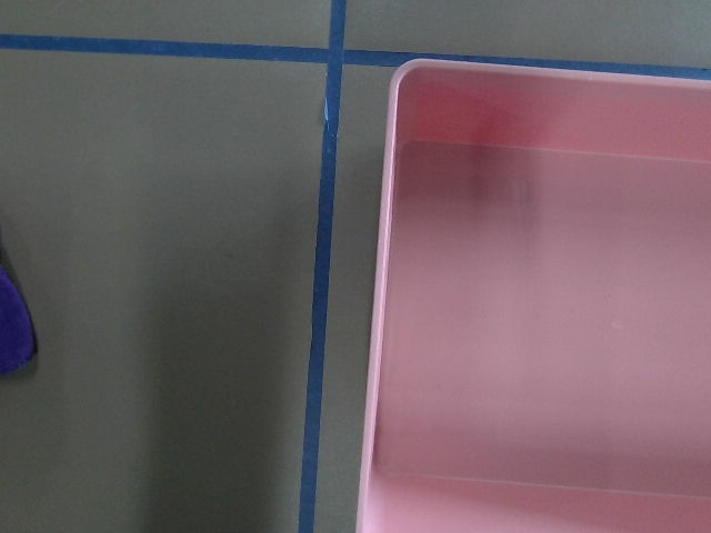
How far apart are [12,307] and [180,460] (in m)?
0.152

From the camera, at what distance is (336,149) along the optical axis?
348mm

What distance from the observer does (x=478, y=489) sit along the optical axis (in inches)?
13.34

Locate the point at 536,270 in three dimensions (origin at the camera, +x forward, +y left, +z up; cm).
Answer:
(34.1, -11.9, -0.4)

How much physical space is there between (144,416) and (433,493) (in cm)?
20.0

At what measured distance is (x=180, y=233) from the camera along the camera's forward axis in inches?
13.79

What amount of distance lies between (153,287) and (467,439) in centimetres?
23.5

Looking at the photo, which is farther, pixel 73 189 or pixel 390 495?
pixel 73 189

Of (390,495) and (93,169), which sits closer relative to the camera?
(390,495)

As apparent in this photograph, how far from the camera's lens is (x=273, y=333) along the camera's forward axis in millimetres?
348

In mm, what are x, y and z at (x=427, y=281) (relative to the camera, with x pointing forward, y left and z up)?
(344, -47, -11)

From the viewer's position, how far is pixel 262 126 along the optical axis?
1.146 feet

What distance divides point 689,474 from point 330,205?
0.297 meters

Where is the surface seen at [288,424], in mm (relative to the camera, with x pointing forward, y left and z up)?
(347, 46, -108)

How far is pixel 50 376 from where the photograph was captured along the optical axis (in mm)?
352

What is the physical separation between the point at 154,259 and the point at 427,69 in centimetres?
22.2

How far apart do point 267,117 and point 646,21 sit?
26.2 cm

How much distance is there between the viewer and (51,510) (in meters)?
0.350

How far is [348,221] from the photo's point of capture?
1.138 feet

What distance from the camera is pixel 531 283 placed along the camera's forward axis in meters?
0.342
